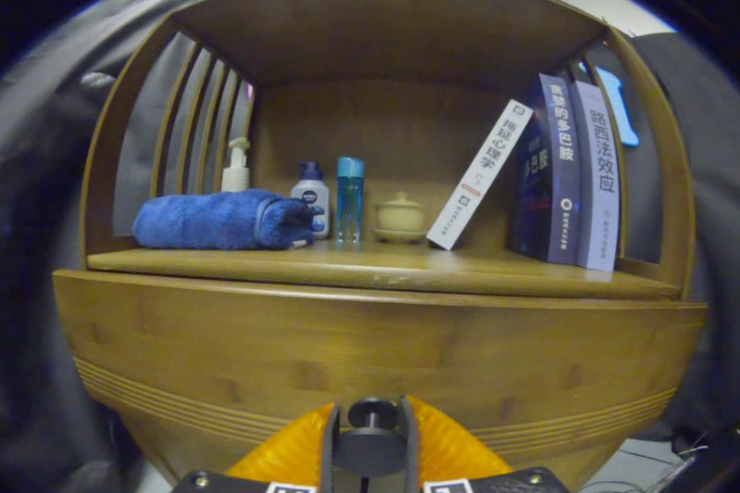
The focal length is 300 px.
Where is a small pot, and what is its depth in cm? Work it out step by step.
Position in the image: (400, 212)
Endpoints: (376, 212), (423, 212)
Apparent size = 423 - 376 = 47 px
True size: about 6.7 cm
Distance from the camera = focal length * true size / apparent size = 300 * 6.7 / 47 = 42.8 cm
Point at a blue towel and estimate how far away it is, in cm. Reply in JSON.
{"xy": [248, 220], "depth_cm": 23.8}
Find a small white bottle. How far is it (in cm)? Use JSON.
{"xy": [310, 189], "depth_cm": 43.4}
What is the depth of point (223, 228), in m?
0.239
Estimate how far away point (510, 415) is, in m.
0.161
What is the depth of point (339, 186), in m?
0.425
